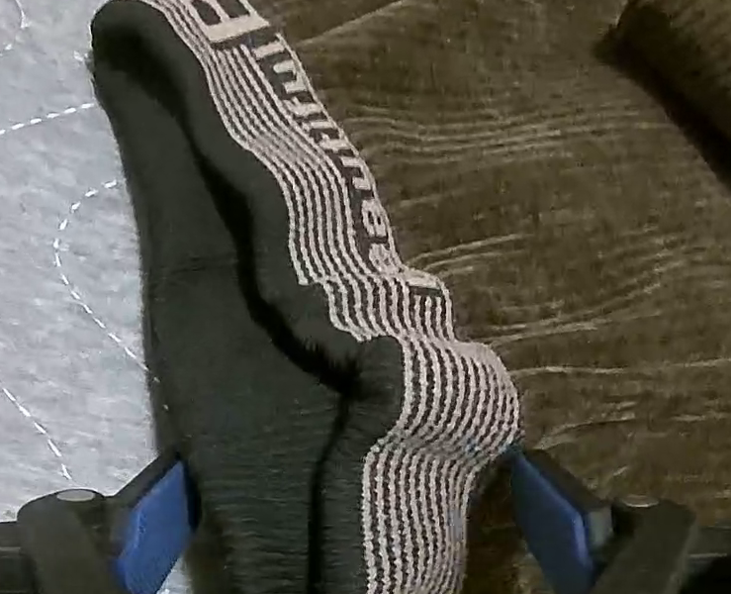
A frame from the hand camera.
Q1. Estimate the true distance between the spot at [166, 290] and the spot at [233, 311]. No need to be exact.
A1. Roughly 21 millimeters.

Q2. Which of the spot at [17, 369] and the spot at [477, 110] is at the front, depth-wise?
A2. The spot at [17, 369].

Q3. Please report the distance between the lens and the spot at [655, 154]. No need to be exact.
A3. Roughly 276 millimeters.

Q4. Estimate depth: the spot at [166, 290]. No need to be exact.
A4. Roughly 180 millimeters.

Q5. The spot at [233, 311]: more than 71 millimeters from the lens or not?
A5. Yes.

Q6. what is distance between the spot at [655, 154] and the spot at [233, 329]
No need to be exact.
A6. Roughly 192 millimeters.

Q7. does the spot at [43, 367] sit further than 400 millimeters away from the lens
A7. No.

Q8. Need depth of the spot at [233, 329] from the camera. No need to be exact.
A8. Roughly 170 millimeters.

